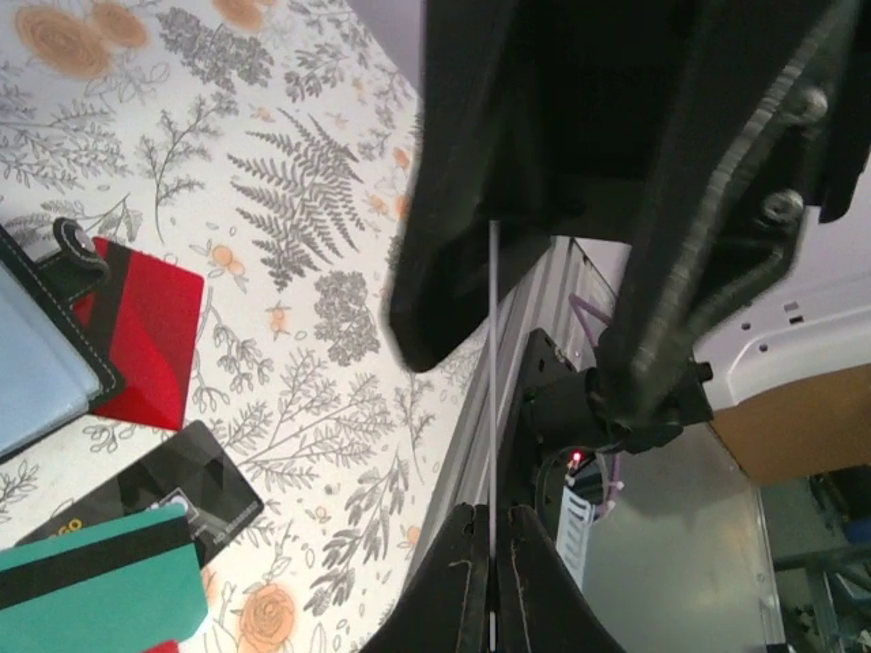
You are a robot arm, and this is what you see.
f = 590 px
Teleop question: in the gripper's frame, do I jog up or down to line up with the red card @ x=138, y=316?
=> down
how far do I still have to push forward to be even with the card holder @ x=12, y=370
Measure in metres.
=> ~0.115 metres
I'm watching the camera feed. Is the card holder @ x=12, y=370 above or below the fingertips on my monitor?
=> above
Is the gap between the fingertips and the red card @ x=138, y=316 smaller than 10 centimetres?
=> no
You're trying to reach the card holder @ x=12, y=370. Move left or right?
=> left
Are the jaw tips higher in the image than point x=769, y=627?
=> yes
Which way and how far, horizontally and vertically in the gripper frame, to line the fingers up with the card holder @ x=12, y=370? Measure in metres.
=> 0.178 metres left / 0.035 metres down
